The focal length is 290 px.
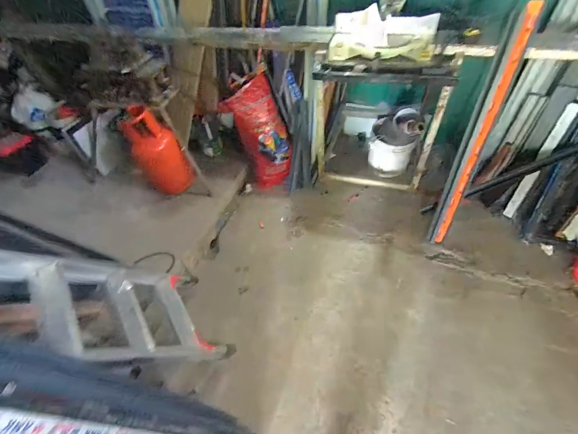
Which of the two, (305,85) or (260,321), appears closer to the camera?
(260,321)

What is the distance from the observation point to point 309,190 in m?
2.010

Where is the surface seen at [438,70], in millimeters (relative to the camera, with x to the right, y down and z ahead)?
(659, -646, 1257)

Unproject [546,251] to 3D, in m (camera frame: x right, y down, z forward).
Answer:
(1.388, 0.187, 1.541)

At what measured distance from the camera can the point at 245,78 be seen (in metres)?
1.696

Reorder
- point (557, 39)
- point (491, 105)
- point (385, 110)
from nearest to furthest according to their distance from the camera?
point (491, 105)
point (557, 39)
point (385, 110)

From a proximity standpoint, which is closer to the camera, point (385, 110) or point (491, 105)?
point (491, 105)

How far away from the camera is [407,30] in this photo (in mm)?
1270

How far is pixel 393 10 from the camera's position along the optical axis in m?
1.310

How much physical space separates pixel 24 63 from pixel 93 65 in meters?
0.808

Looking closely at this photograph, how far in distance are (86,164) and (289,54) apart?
1.551 m

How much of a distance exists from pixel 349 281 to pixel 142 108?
58.15 inches

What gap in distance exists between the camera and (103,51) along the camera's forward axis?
157.5cm

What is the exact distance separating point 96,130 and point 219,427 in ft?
5.777

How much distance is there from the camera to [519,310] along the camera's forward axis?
4.585 ft

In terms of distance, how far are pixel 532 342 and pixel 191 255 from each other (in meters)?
1.828

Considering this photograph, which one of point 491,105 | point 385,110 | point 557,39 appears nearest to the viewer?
point 491,105

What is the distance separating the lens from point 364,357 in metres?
1.367

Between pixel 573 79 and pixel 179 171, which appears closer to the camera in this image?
pixel 573 79

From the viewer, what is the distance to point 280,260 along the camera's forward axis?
1768 mm

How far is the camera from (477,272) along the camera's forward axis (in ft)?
4.936

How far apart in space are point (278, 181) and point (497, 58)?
1.259 meters

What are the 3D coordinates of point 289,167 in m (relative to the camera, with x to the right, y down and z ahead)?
(0.001, -0.330, 1.914)
